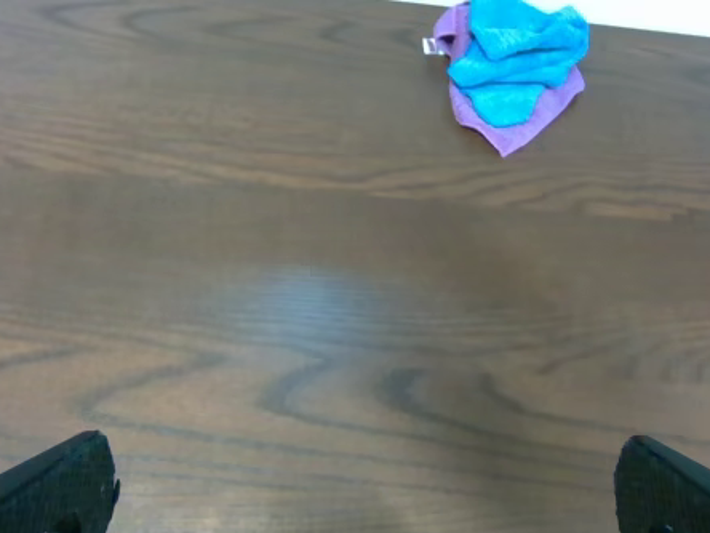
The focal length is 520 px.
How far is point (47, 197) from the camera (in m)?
0.475
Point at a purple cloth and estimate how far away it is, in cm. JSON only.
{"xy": [514, 136], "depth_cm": 57.1}
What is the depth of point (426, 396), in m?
0.415
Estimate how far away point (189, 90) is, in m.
0.567
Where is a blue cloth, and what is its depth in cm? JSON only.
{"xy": [531, 42], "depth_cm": 57.5}
